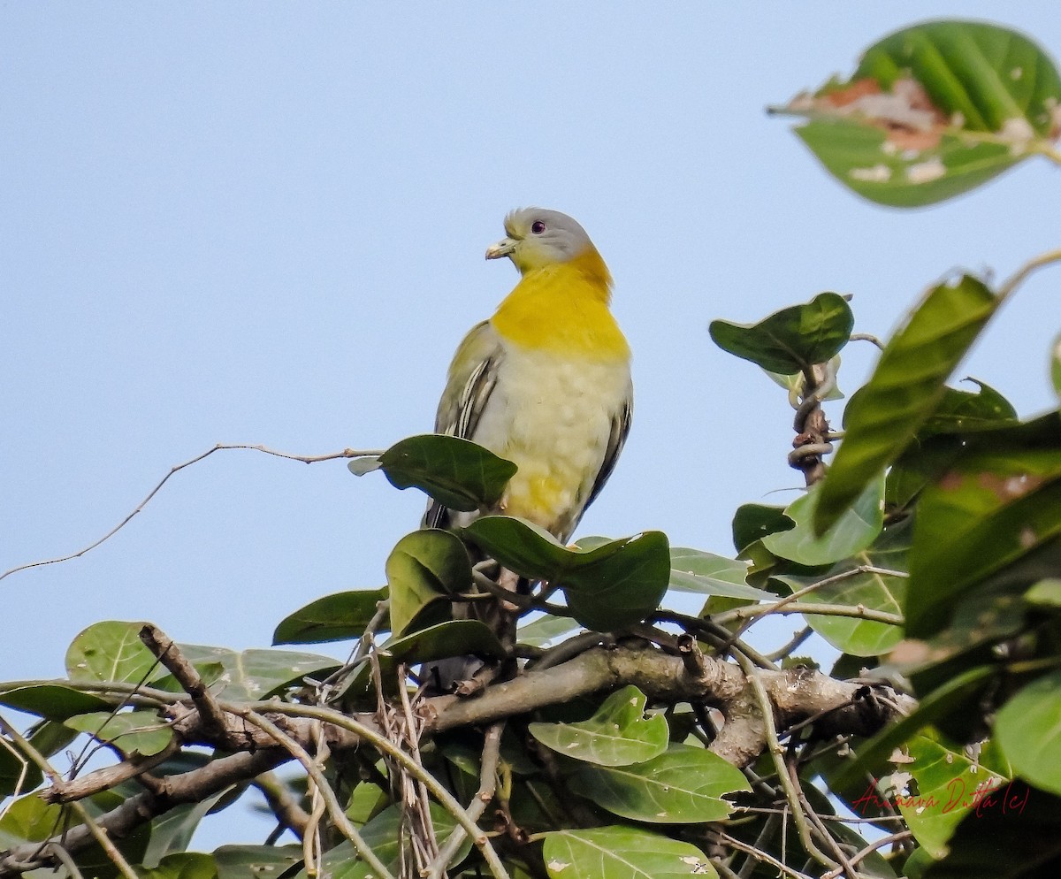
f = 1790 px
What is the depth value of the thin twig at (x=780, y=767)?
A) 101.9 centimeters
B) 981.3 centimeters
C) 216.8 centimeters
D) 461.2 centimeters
A
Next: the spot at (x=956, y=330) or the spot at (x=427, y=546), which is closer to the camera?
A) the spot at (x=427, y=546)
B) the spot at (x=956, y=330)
B
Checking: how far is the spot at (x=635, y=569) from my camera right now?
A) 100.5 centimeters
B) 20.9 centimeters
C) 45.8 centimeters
A
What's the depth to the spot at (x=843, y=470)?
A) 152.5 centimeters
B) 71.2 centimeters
B
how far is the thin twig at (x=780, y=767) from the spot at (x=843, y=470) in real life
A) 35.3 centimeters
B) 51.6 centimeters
A
